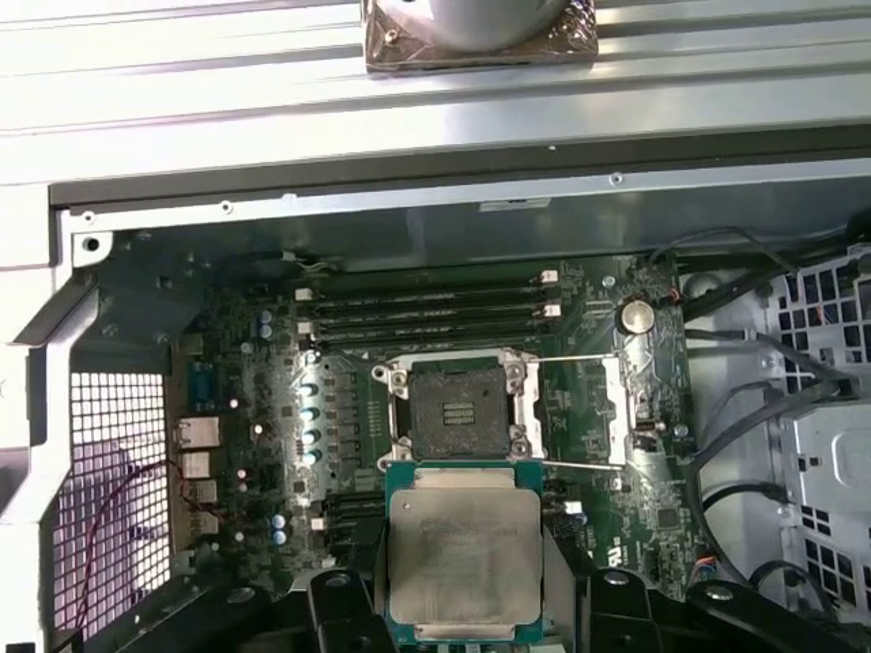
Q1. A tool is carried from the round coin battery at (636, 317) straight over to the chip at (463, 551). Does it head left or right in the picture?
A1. left

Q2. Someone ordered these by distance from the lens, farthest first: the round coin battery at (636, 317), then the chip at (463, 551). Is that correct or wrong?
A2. correct

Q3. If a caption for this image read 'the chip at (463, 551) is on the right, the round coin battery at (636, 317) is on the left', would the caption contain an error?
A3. yes

